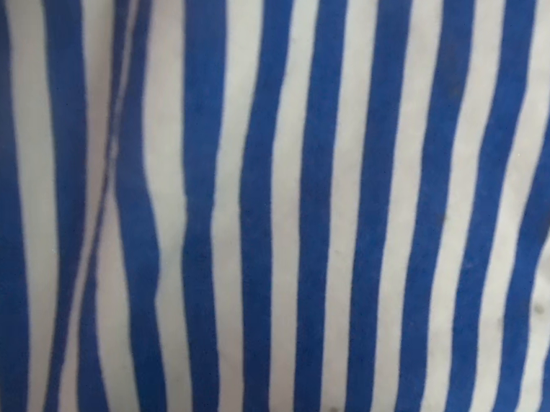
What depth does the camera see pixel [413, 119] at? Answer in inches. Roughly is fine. 3 in
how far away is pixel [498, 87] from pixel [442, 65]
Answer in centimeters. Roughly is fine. 1 cm
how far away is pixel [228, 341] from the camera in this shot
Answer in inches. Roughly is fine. 3 in
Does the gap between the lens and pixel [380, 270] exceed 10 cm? No
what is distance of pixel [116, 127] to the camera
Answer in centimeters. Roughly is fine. 8 cm
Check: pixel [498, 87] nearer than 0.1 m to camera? Yes
